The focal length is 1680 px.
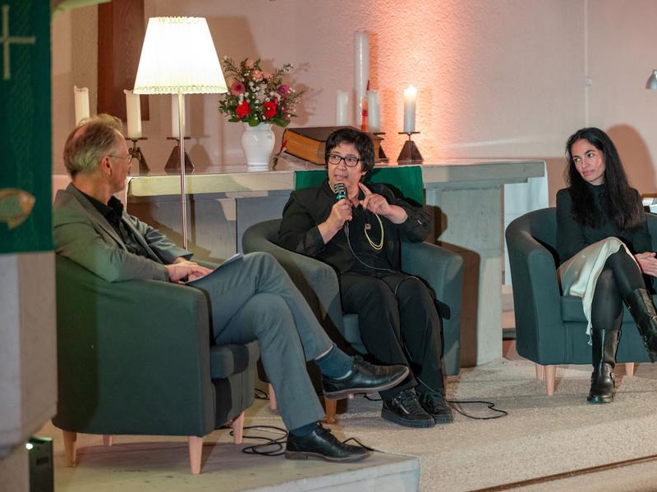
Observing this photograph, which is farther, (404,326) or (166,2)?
(166,2)

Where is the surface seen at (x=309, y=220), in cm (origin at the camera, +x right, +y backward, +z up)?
(-7, -648, 10)

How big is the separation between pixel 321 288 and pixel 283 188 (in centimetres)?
95

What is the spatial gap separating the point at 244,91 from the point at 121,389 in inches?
98.8

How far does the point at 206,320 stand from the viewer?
4.90m

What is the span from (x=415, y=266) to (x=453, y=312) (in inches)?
12.1

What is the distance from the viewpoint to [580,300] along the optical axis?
21.6 feet

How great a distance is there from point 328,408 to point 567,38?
6.60 m

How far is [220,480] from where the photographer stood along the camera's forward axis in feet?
15.8

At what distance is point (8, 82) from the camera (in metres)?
3.25

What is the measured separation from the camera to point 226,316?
5.28 metres

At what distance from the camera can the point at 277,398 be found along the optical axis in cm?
508

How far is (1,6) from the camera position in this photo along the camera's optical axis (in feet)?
10.6

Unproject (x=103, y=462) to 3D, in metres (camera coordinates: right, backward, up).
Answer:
(-0.70, -5.21, -0.67)

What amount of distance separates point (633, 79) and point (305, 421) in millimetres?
7847

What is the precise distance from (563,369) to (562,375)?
0.22 m

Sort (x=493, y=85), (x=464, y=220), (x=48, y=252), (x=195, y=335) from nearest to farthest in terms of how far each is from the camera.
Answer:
1. (x=48, y=252)
2. (x=195, y=335)
3. (x=464, y=220)
4. (x=493, y=85)

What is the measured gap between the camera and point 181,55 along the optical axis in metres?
6.21

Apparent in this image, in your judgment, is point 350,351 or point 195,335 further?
point 350,351

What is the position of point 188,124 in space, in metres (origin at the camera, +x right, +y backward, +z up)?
(-0.75, -9.03, 0.65)

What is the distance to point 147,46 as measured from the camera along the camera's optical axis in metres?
6.25

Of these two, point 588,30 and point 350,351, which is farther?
point 588,30

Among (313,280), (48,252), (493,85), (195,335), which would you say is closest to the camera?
(48,252)
